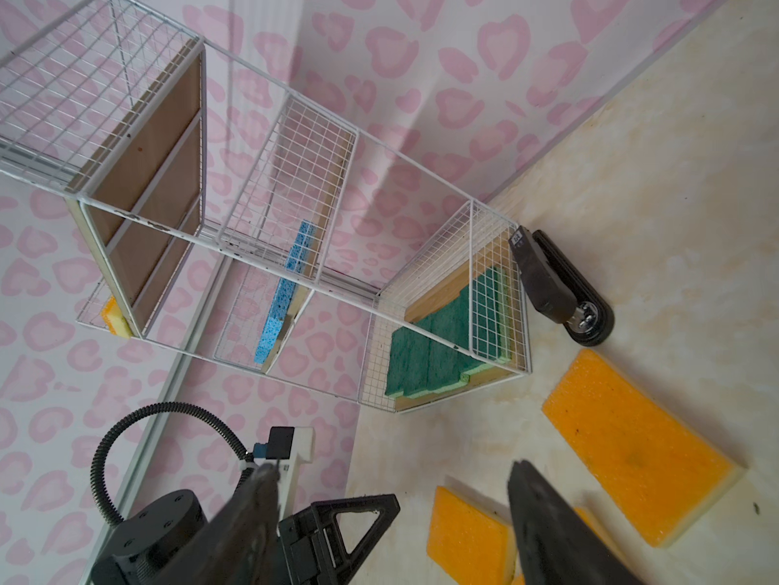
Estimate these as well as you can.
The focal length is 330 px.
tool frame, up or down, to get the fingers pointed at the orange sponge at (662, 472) Down
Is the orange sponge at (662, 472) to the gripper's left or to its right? Right
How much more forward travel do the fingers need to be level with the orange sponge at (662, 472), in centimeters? Approx. 7.6 cm
